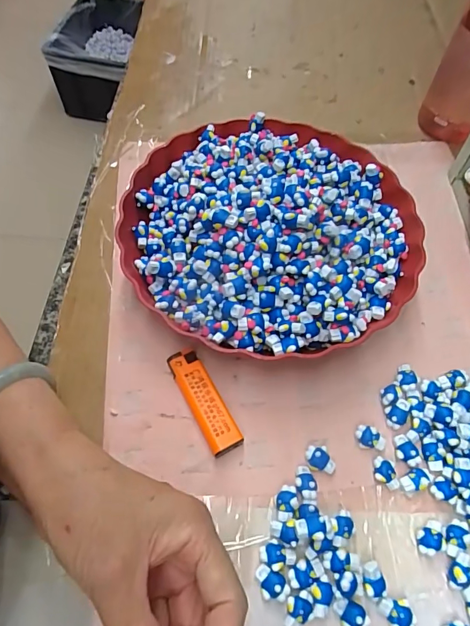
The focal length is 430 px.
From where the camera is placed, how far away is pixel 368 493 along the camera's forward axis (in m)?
0.290

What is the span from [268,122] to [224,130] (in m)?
0.044

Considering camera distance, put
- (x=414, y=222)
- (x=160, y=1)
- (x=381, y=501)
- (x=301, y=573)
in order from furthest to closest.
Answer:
1. (x=160, y=1)
2. (x=414, y=222)
3. (x=381, y=501)
4. (x=301, y=573)

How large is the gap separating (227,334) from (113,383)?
0.313 feet

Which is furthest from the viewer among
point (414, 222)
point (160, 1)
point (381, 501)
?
point (160, 1)

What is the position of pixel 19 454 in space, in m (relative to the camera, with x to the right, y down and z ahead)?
(-0.110, 0.072, 0.218)

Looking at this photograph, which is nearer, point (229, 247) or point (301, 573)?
point (301, 573)

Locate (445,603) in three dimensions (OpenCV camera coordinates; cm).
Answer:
(12.8, 17.6, 25.9)

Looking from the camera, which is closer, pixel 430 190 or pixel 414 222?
pixel 414 222

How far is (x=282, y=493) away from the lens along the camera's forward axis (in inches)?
10.95

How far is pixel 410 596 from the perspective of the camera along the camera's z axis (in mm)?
262

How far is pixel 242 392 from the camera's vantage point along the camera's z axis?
0.323 metres

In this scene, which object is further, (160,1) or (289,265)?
(160,1)

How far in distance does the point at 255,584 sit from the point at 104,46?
2.182 metres

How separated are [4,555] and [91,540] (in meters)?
0.117

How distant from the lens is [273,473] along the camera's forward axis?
295mm

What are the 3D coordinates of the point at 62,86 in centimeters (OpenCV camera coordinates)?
(-68.6, -90.1, 169.3)

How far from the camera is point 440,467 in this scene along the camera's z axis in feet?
0.967

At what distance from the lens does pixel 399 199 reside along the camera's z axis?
37.3 centimetres

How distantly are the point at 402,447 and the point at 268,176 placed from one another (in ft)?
0.774

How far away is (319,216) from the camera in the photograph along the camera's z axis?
32.5 cm

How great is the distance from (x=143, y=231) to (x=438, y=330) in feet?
0.854

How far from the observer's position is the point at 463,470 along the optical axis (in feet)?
0.928
